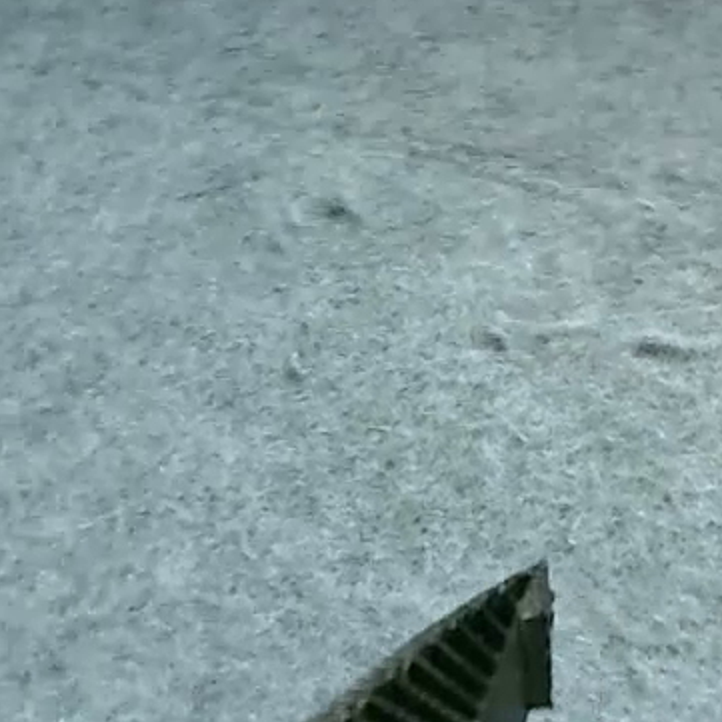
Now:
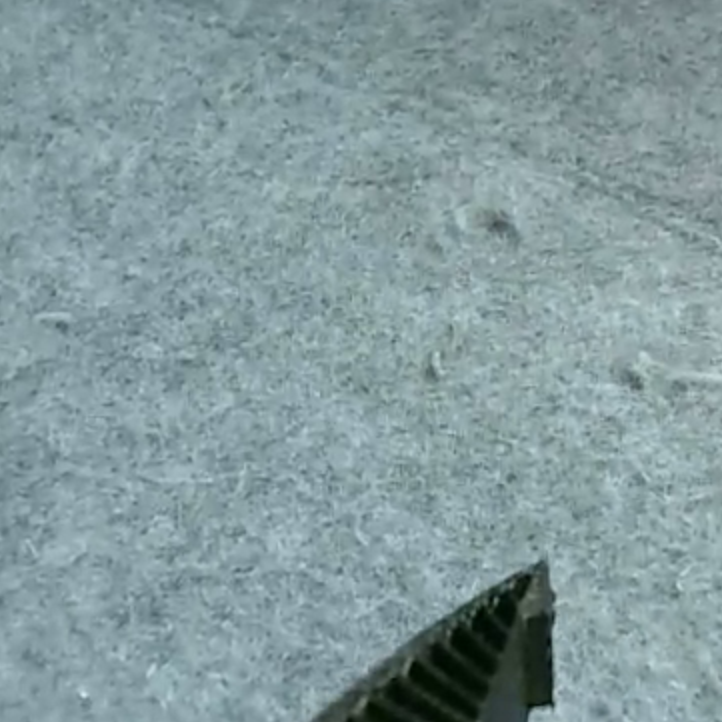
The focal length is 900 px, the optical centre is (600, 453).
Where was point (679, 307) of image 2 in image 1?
[529, 259]
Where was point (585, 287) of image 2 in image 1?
[432, 257]
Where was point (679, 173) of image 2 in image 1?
[507, 123]
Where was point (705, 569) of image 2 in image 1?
[594, 518]
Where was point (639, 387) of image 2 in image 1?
[501, 348]
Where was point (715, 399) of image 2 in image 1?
[579, 345]
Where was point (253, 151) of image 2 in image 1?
[76, 185]
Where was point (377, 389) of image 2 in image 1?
[241, 401]
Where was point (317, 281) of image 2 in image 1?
[162, 304]
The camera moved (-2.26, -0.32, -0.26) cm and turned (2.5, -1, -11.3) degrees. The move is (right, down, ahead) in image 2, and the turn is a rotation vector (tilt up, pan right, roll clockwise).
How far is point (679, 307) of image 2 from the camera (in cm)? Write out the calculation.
In image 1: (529, 259)
Lens distortion: small
With the camera's turn undone = (529, 259) rotated by (-2.5, 1, 11.3) degrees = (580, 291)
Parallax in x = 580 - 679 = -99 px
Pixels from centre = 580 - 600 = -20 px
Depth = (focal length * move right - pixels from centre * move ahead) / parallax = (900 * (-2.26) - (-20) * (-0.26)) / (-99) = (-2034 - 5.2) / (-99) = -2039.2 / (-99) = 20.6 cm
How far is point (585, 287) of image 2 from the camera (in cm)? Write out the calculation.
In image 1: (432, 257)
Lens distortion: small
With the camera's turn undone = (432, 257) rotated by (-2.5, 1, 11.3) degrees = (487, 271)
Parallax in x = 487 - 585 = -98 px
Pixels from centre = 487 - 600 = -113 px
Depth = (focal length * move right - pixels from centre * move ahead) / parallax = (900 * (-2.26) - (-113) * (-0.26)) / (-98) = (-2034 - 29.38) / (-98) = -2063.38 / (-98) = 21.1 cm
